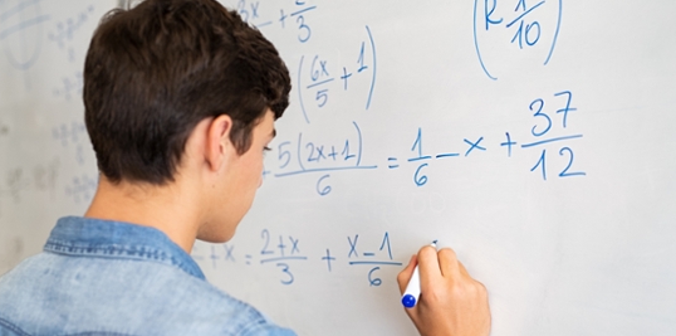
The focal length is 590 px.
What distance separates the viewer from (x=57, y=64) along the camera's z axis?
132 centimetres

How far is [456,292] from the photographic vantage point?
704mm

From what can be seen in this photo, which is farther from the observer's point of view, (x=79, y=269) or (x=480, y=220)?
(x=480, y=220)

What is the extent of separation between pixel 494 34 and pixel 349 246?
0.35 meters

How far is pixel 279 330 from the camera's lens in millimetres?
549

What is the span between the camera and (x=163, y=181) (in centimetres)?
60

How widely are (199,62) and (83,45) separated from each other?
0.83m

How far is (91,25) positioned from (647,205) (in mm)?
1117

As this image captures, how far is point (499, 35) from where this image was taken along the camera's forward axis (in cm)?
70

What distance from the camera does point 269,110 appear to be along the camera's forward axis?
2.19ft

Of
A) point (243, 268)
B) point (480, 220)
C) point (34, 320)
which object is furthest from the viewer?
point (243, 268)

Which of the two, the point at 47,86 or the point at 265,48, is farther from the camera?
the point at 47,86

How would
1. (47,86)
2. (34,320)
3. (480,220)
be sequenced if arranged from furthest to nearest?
1. (47,86)
2. (480,220)
3. (34,320)

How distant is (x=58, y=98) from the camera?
132 cm

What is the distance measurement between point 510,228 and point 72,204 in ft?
3.28

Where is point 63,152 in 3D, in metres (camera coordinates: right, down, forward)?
(-0.61, -0.03, 1.32)

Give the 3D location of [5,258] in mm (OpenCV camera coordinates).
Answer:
(-824, 224, 1479)

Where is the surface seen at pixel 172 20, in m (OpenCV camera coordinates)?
(-0.16, -0.15, 0.58)

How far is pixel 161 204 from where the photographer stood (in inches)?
23.7

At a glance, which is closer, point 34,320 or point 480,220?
point 34,320

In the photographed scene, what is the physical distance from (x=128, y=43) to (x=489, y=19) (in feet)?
1.35

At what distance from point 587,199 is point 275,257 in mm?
500

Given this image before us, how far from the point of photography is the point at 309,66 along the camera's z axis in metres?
0.90
